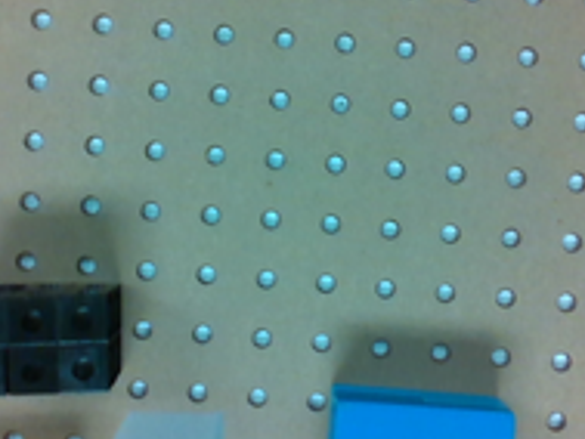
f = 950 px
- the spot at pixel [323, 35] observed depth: 0.395 m
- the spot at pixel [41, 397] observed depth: 0.403 m
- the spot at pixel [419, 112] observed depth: 0.399 m
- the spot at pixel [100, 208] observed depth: 0.398 m
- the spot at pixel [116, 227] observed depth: 0.399 m
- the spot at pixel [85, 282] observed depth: 0.400 m
